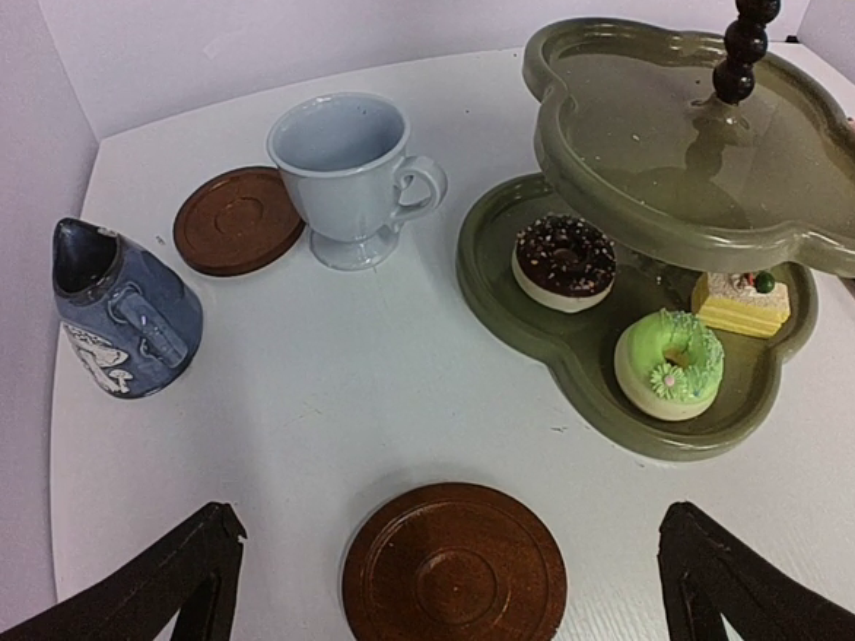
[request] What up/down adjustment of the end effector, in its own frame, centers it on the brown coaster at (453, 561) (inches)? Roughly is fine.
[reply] Down 5 inches
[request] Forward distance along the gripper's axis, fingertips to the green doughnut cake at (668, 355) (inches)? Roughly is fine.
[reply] Approx. 7 inches
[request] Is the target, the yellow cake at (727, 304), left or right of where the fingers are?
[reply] Right
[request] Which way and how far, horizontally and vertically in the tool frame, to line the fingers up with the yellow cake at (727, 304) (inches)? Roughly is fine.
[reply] Right 7 inches / down 2 inches
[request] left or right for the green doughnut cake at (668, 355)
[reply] Right
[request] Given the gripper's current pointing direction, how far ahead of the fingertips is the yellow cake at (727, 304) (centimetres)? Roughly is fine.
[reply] Approx. 20 centimetres
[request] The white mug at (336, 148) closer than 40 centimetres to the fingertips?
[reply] Yes
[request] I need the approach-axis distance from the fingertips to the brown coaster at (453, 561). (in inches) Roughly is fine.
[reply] Approx. 3 inches
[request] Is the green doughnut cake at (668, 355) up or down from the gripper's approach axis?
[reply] Down
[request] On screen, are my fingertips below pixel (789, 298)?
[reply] Yes
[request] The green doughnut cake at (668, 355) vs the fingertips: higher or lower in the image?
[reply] Higher
